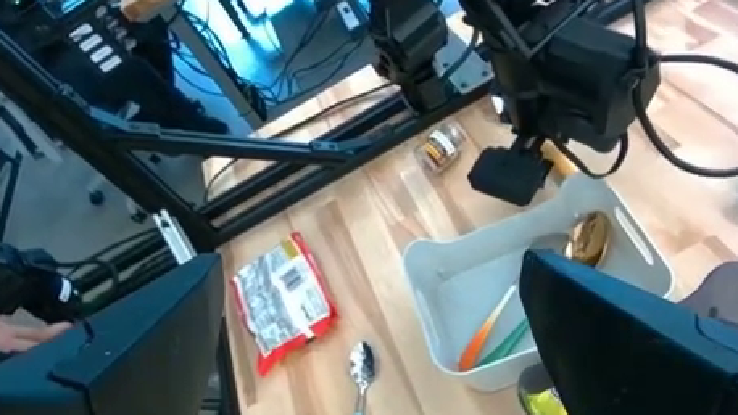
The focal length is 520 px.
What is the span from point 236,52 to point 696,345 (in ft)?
8.134

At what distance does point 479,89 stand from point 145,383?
0.658 metres

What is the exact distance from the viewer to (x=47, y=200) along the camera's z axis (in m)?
2.716

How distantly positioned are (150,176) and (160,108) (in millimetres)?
1551

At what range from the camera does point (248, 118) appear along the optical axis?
182.0cm

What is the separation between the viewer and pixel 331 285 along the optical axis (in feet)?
2.021

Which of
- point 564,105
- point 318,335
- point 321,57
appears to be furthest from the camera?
point 321,57

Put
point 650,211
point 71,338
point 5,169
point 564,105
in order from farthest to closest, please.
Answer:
point 5,169
point 650,211
point 564,105
point 71,338

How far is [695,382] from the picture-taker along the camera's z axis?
0.218ft

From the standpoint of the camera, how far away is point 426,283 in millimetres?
521

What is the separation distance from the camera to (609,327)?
8.2 centimetres

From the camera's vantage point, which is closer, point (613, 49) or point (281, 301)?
point (613, 49)

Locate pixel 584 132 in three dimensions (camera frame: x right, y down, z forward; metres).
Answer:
(0.175, -0.062, 0.439)

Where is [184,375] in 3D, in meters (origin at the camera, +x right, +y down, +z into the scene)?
(-0.030, 0.027, 0.084)

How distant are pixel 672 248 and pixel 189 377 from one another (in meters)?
0.511

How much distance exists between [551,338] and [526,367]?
36.4 cm

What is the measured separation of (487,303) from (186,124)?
1.886 metres

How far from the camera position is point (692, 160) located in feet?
1.755

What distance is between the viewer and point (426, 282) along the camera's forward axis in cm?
52.1

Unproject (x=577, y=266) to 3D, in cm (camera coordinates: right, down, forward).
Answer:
(3.7, 1.1, 9.7)

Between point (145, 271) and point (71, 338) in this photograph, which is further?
point (145, 271)

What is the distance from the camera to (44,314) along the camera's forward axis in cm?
71.2

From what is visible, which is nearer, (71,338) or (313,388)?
(71,338)
